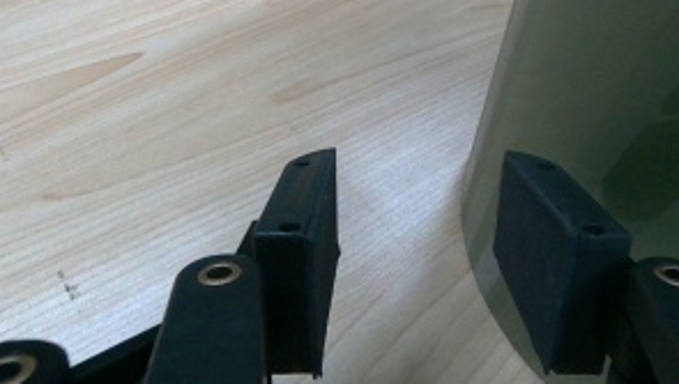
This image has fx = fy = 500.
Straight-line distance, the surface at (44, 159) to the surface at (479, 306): 16.5 cm.
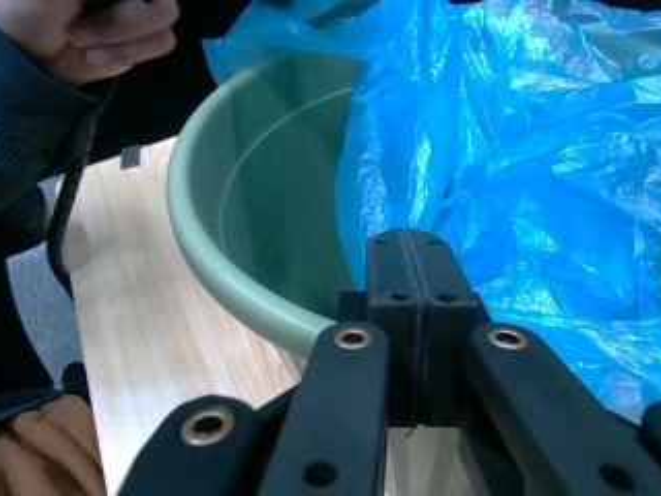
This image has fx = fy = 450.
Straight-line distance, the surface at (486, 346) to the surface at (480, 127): 12.5 cm.
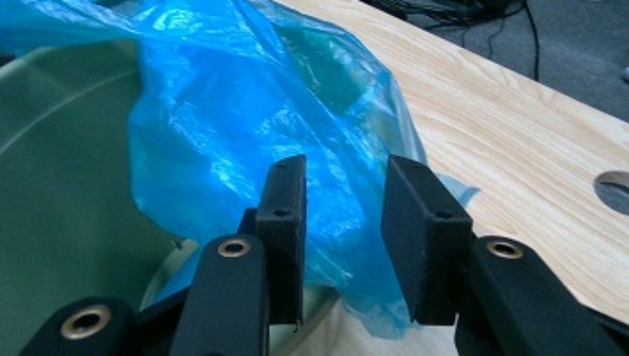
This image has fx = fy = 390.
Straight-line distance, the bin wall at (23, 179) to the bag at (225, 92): 14.5 cm.
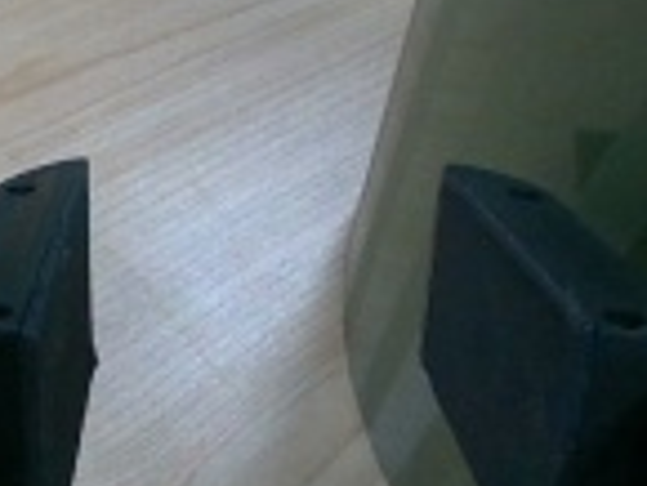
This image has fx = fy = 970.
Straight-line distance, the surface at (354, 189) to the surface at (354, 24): 5.0 cm.
